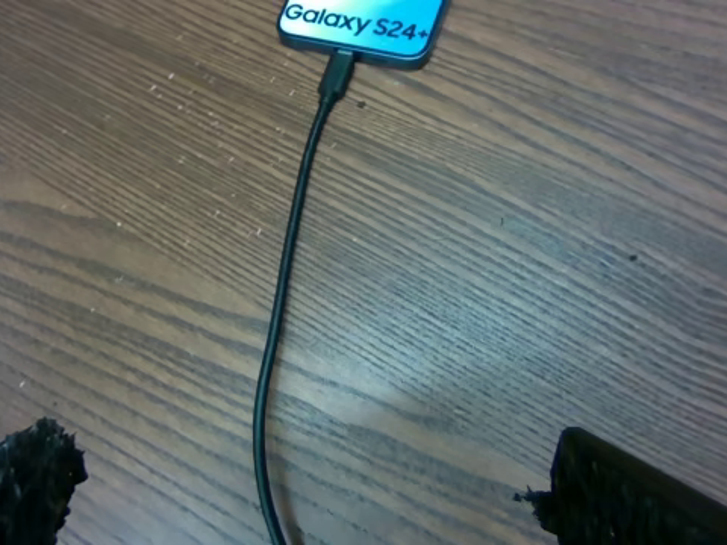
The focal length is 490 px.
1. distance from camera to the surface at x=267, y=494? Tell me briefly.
Close to 18.0 centimetres.
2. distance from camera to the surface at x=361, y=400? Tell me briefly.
Close to 19.3 centimetres.
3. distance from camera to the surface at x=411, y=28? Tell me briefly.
Close to 22.2 centimetres.
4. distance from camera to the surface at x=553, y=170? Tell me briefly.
Close to 21.0 centimetres.
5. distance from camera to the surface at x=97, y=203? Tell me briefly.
Close to 22.4 centimetres.
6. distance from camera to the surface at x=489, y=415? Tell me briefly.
Close to 18.8 centimetres.
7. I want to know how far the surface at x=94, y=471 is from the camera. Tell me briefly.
19.3 centimetres.
